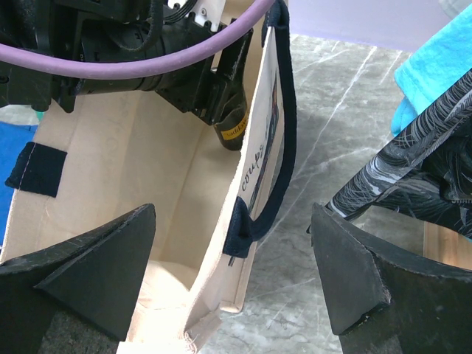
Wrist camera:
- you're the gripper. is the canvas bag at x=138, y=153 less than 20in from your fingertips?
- yep
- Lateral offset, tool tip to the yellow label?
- 0.5in left
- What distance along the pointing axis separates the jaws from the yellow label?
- around 8.8in
